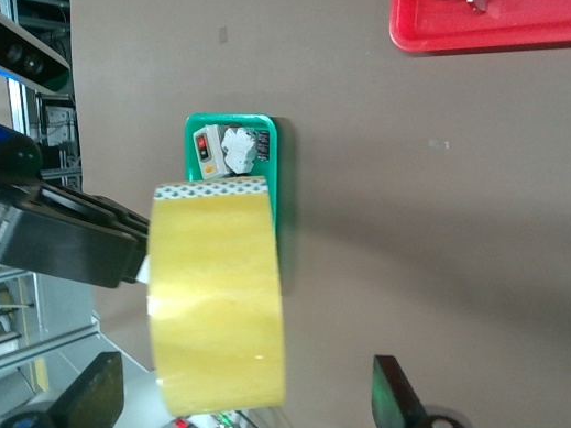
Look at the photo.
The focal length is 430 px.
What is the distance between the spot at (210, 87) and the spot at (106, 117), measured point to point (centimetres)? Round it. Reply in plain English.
Straight-line distance, the spot at (210, 87) to the spot at (106, 117): 47 centimeters.
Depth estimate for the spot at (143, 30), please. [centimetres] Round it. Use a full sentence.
The camera's distance to the spot at (143, 30) comes out to 100 centimeters.
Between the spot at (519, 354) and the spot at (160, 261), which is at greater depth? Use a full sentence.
Out of the spot at (519, 354) and the spot at (160, 261), the one further from the camera is the spot at (519, 354).
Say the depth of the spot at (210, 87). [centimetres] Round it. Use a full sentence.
The depth of the spot at (210, 87) is 87 centimeters.
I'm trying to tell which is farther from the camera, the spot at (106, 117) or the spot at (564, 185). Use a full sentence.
In this photo, of the spot at (106, 117) and the spot at (564, 185), the more distant one is the spot at (106, 117).
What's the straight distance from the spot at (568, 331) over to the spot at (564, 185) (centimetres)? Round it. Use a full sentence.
The estimated distance from the spot at (564, 185) to the spot at (568, 331) is 18 centimeters.
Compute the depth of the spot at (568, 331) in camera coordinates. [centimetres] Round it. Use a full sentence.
Looking through the camera, the spot at (568, 331) is about 51 centimeters away.
